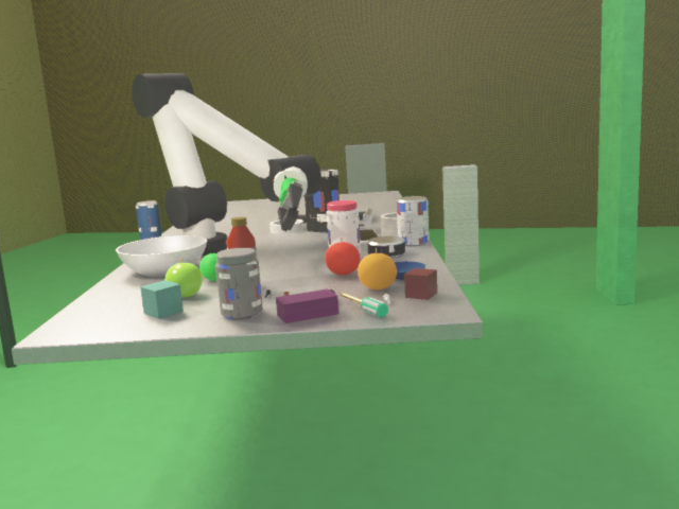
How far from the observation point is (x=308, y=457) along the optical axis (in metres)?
1.921

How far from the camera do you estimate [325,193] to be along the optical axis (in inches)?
71.27

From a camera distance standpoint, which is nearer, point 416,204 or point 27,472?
point 416,204

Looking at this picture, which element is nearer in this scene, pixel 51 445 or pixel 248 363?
pixel 51 445

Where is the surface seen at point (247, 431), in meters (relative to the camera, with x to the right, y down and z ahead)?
(-0.285, 0.549, 2.098)

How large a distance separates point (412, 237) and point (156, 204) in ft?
2.076

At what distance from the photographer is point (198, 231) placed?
1668mm

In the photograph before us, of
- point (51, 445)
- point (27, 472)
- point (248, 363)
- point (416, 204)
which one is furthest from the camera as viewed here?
point (248, 363)

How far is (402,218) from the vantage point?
160.0 centimetres

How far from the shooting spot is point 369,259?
1243 mm

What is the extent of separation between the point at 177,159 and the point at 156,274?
34.5cm

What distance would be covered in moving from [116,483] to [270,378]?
75.8 centimetres

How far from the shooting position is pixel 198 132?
65.97 inches

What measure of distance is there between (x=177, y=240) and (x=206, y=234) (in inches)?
3.98

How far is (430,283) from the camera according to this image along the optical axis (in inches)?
46.71

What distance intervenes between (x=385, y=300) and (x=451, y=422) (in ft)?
3.338

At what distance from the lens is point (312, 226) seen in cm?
186.2

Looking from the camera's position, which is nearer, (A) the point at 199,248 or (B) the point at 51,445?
(A) the point at 199,248

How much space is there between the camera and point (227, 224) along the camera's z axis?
207.6cm

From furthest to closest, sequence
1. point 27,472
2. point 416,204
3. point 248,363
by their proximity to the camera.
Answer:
point 248,363
point 27,472
point 416,204

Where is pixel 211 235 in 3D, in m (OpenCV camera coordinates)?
(-0.320, -0.047, 1.689)

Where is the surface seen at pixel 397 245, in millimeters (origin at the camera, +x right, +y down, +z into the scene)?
(128, -20, 1500)

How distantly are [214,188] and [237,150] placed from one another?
0.363 feet
